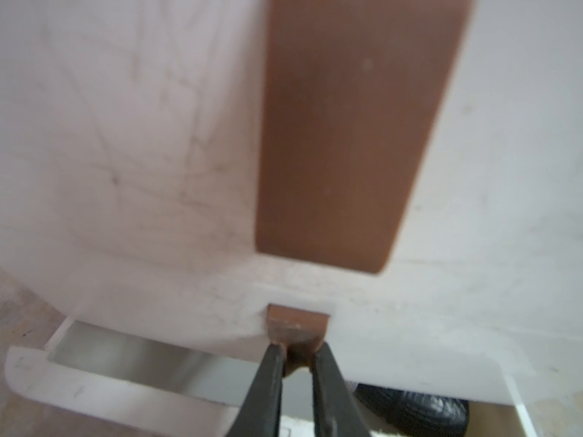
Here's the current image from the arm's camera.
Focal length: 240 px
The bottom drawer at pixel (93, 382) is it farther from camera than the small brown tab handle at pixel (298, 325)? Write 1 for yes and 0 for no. 1
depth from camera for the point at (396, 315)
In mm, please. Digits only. 72
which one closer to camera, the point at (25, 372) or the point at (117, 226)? point at (117, 226)
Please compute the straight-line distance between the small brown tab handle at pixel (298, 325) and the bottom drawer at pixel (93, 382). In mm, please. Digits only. 110
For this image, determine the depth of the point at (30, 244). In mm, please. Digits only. 77
